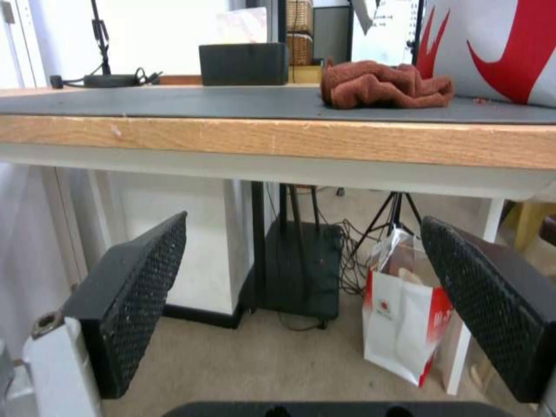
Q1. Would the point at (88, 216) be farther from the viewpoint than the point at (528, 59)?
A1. yes

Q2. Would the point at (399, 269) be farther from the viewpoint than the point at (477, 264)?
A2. yes

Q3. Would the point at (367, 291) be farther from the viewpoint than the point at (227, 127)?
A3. yes

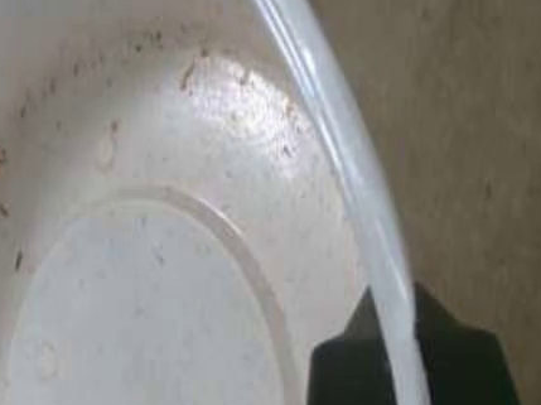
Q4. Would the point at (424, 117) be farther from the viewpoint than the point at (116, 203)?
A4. yes

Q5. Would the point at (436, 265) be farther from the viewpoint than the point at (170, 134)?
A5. yes

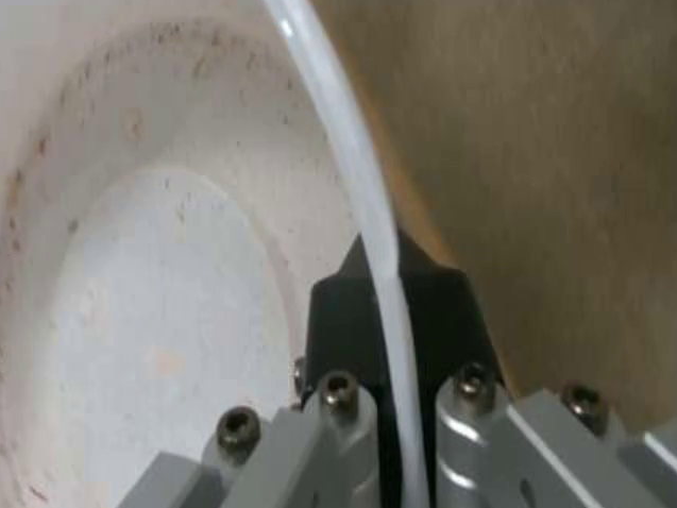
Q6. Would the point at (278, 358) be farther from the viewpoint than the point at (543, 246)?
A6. no

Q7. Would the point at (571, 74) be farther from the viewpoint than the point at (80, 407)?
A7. yes

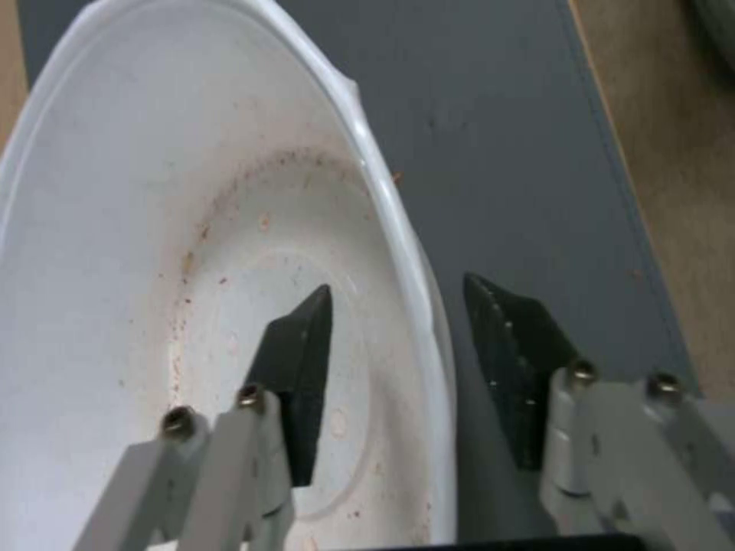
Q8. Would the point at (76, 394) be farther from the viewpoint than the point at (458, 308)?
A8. yes

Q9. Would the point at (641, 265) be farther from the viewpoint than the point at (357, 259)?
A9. no

